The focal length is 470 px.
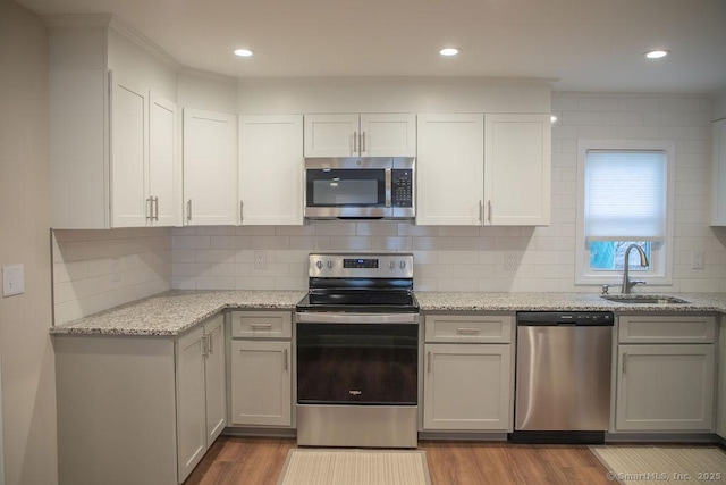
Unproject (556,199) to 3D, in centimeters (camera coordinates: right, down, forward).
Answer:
(144, -32, 353)

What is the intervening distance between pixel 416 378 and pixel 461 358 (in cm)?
31

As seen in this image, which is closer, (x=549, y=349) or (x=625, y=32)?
(x=625, y=32)

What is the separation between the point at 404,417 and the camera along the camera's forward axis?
9.60 ft

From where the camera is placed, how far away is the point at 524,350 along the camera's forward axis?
295 cm

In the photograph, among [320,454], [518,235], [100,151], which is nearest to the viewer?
[100,151]

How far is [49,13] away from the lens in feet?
7.29

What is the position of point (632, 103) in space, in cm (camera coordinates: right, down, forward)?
(200, -103, 351)

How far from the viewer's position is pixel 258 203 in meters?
3.27

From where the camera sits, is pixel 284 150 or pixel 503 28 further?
pixel 284 150

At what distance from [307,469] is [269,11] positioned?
242 centimetres

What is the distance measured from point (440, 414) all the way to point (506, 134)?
1890 mm

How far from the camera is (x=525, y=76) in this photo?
10.3 ft

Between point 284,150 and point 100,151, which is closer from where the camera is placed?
point 100,151

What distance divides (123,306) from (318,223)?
141 centimetres

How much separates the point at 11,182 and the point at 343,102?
1.93 m

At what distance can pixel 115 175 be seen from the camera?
232cm

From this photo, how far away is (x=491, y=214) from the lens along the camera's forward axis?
3223 millimetres

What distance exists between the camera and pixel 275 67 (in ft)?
9.78

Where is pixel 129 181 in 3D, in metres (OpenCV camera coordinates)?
(-1.21, -0.32, 2.46)

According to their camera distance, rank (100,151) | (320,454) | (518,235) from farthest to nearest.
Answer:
(518,235) > (320,454) > (100,151)

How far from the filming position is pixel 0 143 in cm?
200

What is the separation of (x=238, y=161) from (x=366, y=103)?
0.96 m
